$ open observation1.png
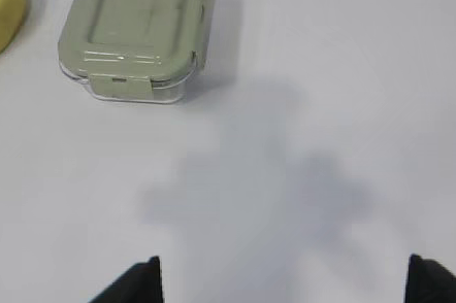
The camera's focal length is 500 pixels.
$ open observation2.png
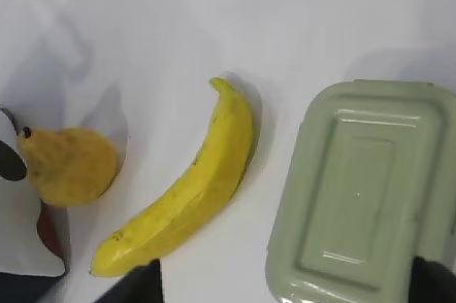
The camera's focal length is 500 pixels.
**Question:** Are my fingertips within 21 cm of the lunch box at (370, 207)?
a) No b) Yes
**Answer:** b

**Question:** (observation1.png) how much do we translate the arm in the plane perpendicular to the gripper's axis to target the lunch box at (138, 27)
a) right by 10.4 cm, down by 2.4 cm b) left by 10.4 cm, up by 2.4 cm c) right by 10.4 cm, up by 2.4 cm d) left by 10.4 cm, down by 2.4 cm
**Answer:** b

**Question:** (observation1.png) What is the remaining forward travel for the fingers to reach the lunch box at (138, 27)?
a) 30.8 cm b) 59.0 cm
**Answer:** a

